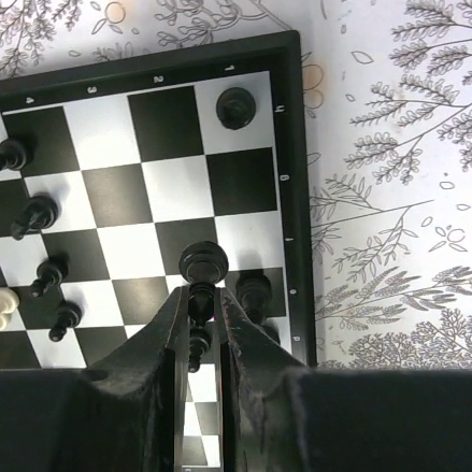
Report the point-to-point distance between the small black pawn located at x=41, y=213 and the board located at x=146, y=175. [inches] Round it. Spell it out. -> Two inches
